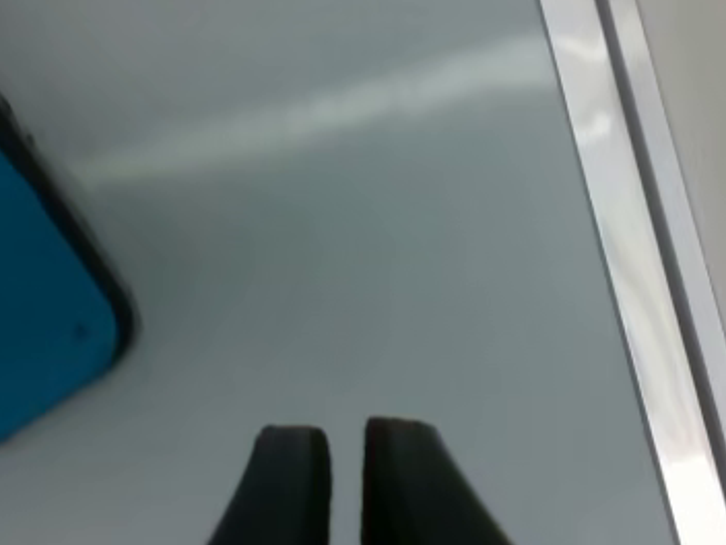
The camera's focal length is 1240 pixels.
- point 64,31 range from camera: 26.2 cm
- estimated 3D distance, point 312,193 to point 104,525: 8.3 cm
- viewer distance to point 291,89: 25.8 cm
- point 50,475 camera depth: 26.5 cm
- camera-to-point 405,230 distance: 25.7 cm
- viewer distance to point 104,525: 26.4 cm
